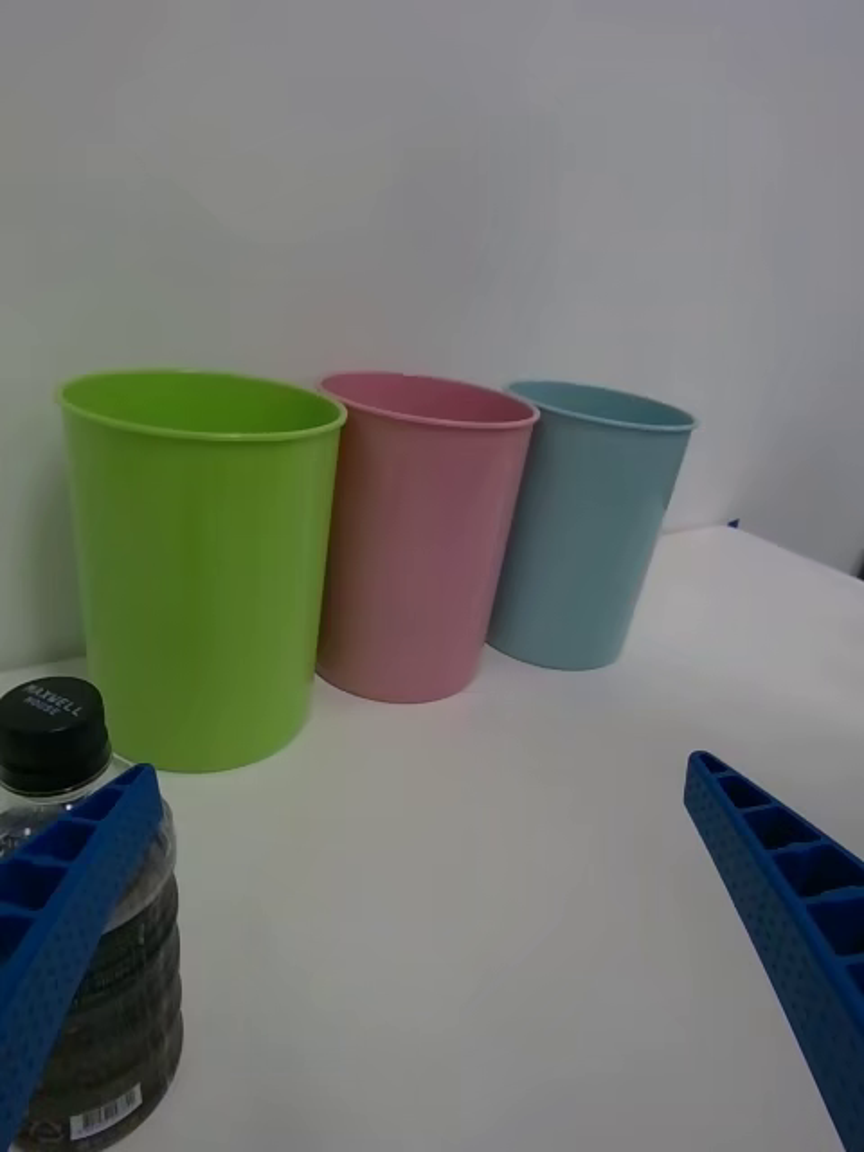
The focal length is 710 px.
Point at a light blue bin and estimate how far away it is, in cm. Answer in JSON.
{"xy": [594, 494], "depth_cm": 57.1}
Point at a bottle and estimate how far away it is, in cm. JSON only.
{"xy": [121, 1037], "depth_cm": 24.4}
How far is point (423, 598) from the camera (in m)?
0.52
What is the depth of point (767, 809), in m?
0.12
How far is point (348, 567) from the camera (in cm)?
51.8
